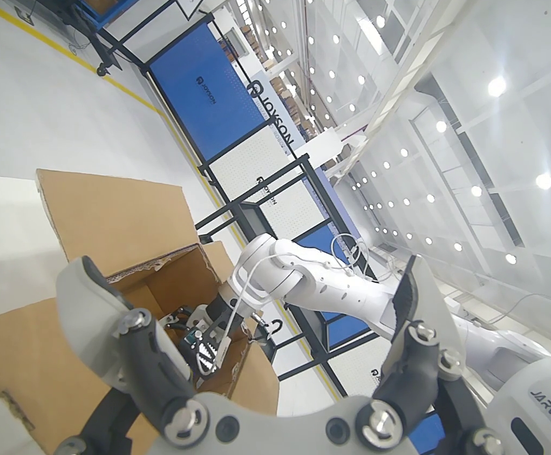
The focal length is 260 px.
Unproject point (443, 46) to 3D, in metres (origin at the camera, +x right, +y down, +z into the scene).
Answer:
(2.861, -3.088, 4.314)

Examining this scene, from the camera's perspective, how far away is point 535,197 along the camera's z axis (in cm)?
400.4

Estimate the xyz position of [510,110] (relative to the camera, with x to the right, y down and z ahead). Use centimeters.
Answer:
(371.4, -186.9, 387.4)

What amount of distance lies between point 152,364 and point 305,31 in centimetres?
664.3

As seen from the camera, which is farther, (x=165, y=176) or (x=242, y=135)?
(x=242, y=135)

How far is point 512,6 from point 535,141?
6.359 feet

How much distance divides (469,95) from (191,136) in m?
4.65

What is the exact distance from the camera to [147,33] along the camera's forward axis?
304.0cm

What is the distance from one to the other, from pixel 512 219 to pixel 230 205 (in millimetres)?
5730

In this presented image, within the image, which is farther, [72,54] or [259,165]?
[259,165]

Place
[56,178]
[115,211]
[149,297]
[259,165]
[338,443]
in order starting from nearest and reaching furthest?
[338,443] → [56,178] → [115,211] → [149,297] → [259,165]

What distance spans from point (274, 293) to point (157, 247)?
197mm

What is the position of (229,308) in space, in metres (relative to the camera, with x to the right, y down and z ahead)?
(-0.074, 0.129, 0.407)

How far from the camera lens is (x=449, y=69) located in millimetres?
4433

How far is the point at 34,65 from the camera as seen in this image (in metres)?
1.56

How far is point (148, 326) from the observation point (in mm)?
79

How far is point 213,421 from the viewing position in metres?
0.06

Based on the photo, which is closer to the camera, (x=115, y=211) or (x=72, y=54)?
(x=115, y=211)

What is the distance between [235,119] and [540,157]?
464.2 centimetres

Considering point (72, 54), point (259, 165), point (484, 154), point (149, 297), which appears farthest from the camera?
point (484, 154)

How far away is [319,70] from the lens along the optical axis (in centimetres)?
599.1

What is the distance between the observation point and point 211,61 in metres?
3.21

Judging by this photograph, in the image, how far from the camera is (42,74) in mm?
1584
